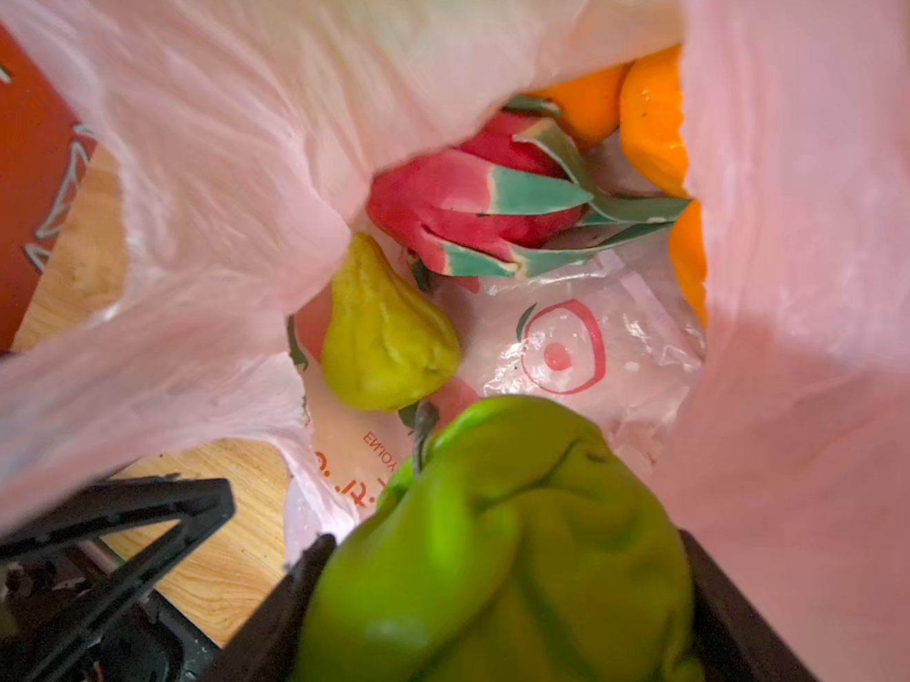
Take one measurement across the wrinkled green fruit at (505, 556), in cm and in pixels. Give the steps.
True size: about 5.9 cm
Edges: (332, 556), (686, 556)
Size in pixels = 686 - 332 = 354 px
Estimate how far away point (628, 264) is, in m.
0.246
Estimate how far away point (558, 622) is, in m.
0.066
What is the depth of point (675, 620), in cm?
7.2
